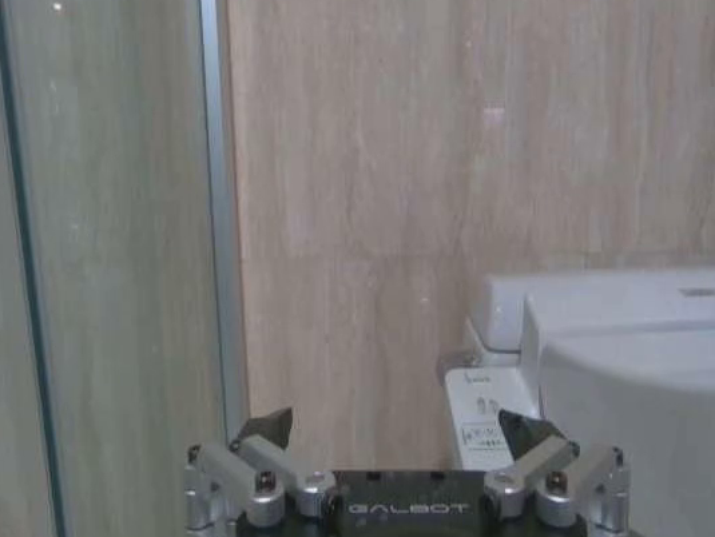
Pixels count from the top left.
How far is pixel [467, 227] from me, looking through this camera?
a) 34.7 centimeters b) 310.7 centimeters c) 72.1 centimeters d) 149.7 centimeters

c

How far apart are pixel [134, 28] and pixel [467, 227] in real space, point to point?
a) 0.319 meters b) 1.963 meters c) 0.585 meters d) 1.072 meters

c

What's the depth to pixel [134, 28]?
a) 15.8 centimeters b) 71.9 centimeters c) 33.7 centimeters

b

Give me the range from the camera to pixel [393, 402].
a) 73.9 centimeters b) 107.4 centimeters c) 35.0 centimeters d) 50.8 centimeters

a

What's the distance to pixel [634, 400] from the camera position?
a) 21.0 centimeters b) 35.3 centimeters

b

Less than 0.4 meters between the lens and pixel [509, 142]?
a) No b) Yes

a

